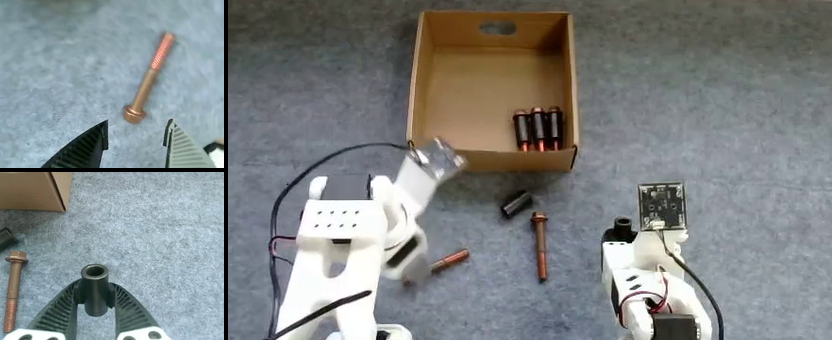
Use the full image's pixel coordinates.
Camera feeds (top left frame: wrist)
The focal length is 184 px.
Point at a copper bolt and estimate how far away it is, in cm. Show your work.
Location: (149, 79)
Opposite edges: (129, 121), (173, 34)
Span in the image = √((173 - 129)² + (121 - 34)²) = 97 px
Real span ≈ 7.8 cm
Depth = focal length × real span / span in the image = 184 × 7.8 / 97 = 14.8 cm
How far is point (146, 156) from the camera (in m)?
0.181
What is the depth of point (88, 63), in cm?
13.8
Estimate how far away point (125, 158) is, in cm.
18.2
